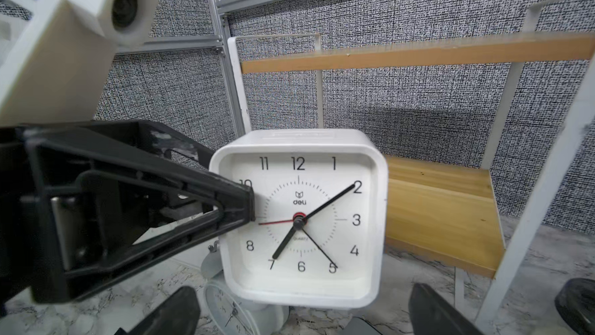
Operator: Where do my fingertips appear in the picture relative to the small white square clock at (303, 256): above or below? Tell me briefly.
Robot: The fingertips appear below the small white square clock at (303, 256) in the picture.
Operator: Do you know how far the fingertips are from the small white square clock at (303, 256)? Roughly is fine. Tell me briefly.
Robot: Straight-line range from the fingertips to the small white square clock at (303, 256): 3 cm.
